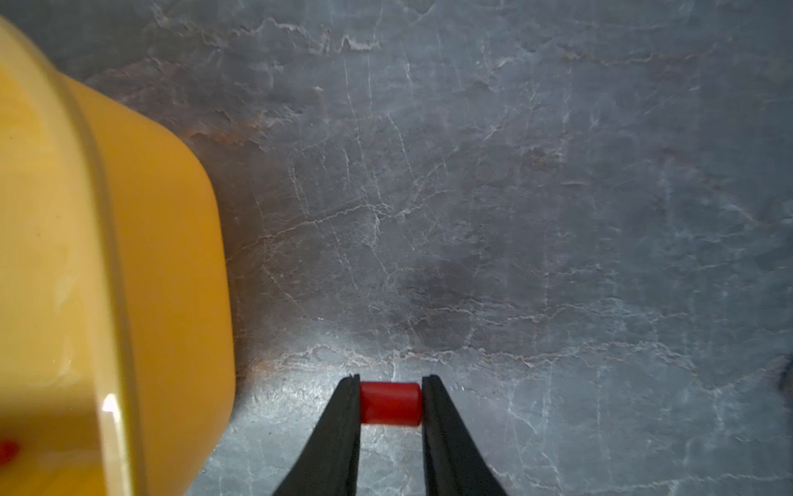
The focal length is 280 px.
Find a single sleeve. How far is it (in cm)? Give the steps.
Position in the image: (389, 403)
Endpoints: (361, 403), (421, 405)
Apparent span = sqrt((421 - 361)^2 + (405 - 403)^2) = 60 px
Actual span ≈ 1.8 cm
Depth = focal length * actual span / apparent span = 280 * 1.8 / 60 = 8.4 cm
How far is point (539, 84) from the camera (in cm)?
11.9
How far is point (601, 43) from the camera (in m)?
0.118
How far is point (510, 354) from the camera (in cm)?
12.6
